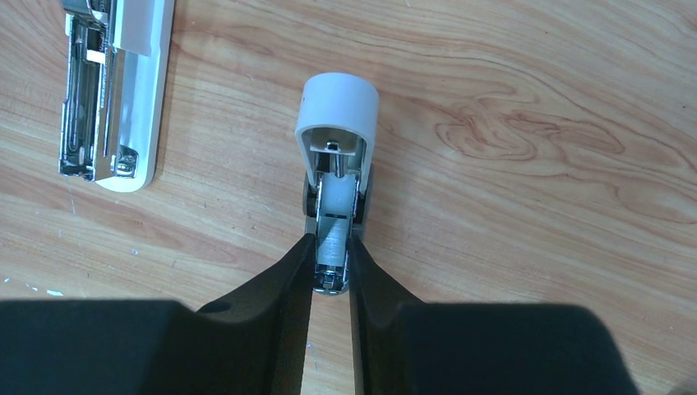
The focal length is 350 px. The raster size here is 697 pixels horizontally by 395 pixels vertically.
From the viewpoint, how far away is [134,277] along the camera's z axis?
0.183 meters

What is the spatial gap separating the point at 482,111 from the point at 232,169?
0.117m

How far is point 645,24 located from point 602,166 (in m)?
0.059

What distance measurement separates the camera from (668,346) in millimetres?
173

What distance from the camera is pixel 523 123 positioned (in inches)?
6.09

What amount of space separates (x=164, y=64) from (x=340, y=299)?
13.6cm

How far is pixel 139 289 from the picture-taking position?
0.184 meters

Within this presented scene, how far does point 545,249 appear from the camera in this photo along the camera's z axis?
16.6 centimetres

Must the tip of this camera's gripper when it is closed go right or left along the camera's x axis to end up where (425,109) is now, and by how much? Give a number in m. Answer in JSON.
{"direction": "right", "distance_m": 0.041}

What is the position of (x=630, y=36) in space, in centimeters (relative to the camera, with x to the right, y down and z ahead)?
(11.8, -6.6, 14.5)

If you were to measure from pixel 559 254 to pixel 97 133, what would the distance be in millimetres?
208

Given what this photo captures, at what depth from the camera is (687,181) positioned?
0.510ft

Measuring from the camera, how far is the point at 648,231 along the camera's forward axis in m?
0.161

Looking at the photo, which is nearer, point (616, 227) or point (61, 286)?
point (616, 227)

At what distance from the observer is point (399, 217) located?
0.167m

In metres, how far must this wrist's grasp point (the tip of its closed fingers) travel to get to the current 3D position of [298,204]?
0.030

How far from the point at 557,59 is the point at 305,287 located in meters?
0.139

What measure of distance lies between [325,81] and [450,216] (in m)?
0.095

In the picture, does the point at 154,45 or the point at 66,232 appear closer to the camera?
the point at 154,45

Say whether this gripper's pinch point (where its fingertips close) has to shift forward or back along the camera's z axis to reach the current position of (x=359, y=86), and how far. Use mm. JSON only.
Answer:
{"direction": "back", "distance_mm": 46}

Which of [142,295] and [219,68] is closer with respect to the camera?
[219,68]

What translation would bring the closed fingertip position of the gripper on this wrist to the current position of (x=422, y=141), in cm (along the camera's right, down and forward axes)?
(4.0, -4.4, 1.0)

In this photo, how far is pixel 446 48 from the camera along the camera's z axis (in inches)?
5.91

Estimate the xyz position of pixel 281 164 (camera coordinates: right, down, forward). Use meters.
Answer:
(-0.030, -0.015, 0.165)

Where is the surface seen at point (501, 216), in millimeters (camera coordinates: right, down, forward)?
(73, 10, 164)
